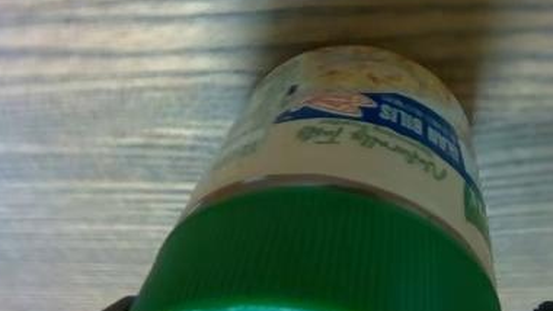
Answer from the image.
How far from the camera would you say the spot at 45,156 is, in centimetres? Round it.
The spot at 45,156 sits about 18 cm away.
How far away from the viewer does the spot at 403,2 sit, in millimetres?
I'd say 115 mm.
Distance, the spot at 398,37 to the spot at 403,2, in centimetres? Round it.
Looks like 1 cm.
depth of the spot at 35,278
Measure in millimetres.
About 225 mm from the camera.
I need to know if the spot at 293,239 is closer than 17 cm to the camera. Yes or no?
Yes
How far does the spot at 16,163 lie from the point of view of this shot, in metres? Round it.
Somewhere near 0.18 m.
